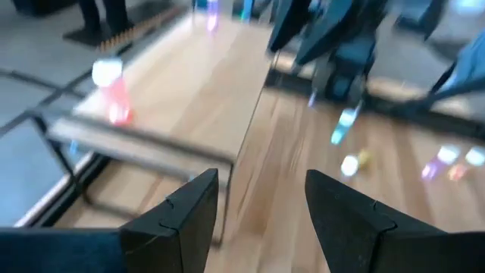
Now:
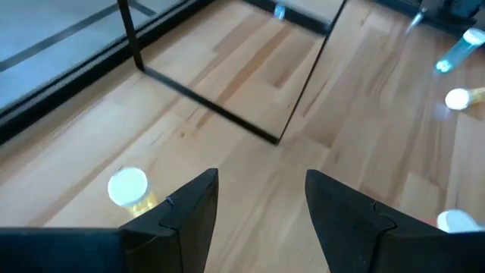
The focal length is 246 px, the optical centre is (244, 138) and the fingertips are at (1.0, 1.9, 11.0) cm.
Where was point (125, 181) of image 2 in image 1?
out of view
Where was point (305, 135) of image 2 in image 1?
[242, 231]
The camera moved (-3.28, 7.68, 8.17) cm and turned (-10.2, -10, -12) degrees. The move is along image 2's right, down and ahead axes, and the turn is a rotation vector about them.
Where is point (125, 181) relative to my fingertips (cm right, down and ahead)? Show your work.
In image 1: out of view, so can't triangulate
Estimated depth ≈ 17.0 cm
Right of the camera = (x − centre x) × depth / focal length = (125 − 244) × 17.0 / 246 = -8.2 cm
Down from the camera = (y − centre y) × depth / focal length = (181 − 138) × 17.0 / 246 = 3.0 cm
Offset = (right, down, depth) − fingertips = (-8.2, 3.0, 17.0) − (1.0, 1.9, 11.0) = (-9.2, 1.1, 6.0) cm
Would the fingertips close on that exact spot? no
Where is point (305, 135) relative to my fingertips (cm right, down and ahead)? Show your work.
In image 1: (242, 231)
Lens distortion: small
With the camera's turn undone = (242, 231) rotated by (10.2, 10, 12) degrees = (270, 186)
Shift in y = 186 − 135 = 51 px
Pixels from centre = 186 − 138 = 48 px
Depth = (focal length × move down − pixels from centre × move ahead) / shift = (246 × 7.68 − 48 × 8.17) / 51 = (1889.28 − 392.16) / 51 = 1497.12 / 51 = 29.4 cm
Right of the camera = (x − centre x) × depth / focal length = (305 − 244) × 29.4 / 246 = 7.3 cm
Down from the camera = (y − centre y) × depth / focal length = (135 − 138) × 29.4 / 246 = -0.4 cm
Offset = (right, down, depth) − fingertips = (7.3, -0.4, 29.4) − (1.0, 1.9, 11.0) = (6.3, -2.3, 18.4) cm
Would the fingertips close on that exact spot? no
